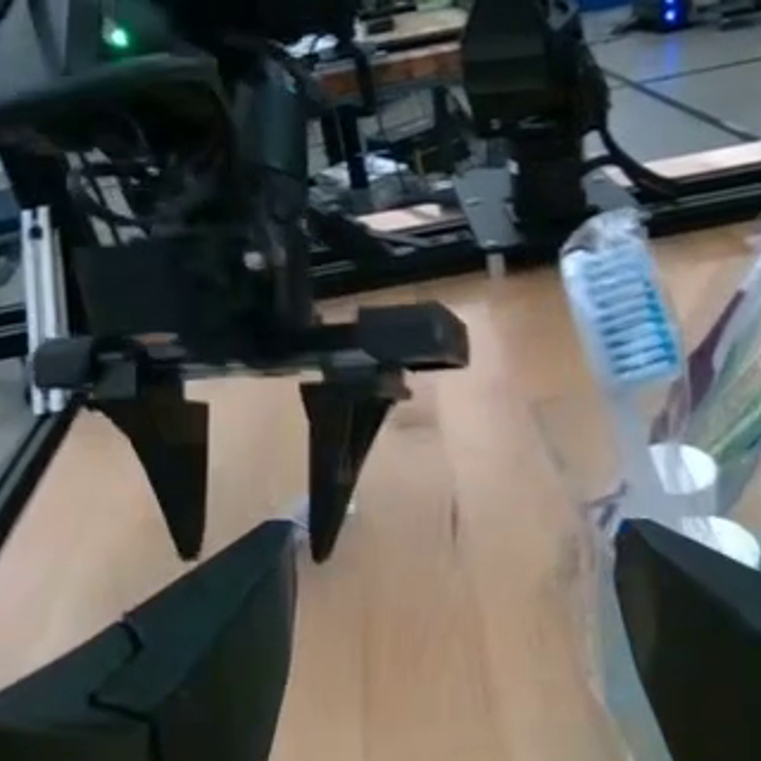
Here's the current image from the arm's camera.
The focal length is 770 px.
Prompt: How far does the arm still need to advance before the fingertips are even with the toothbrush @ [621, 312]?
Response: 5.0 centimetres forward.

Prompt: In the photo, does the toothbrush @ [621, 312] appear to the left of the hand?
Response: nope

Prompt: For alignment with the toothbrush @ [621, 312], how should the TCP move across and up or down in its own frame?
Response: 3.3 centimetres right, then 2.4 centimetres up.

